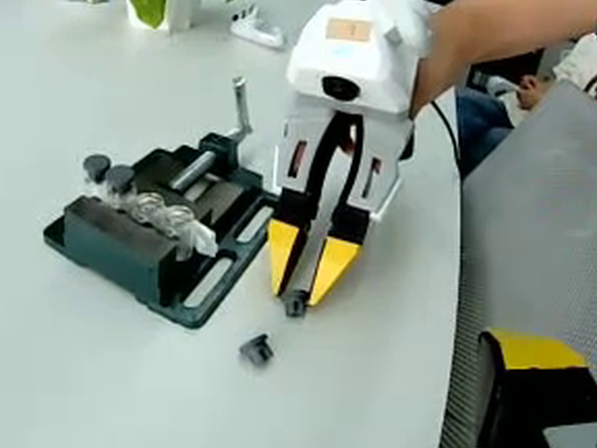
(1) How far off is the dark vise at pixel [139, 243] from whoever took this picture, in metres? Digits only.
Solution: 0.244
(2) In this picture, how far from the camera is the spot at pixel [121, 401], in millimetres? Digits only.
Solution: 210
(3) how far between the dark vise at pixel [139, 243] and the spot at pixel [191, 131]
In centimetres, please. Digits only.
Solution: 22.2
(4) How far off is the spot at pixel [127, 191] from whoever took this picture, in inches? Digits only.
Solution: 10.1
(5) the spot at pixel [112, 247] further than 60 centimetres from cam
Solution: No
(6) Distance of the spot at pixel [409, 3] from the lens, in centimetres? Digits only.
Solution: 21.1
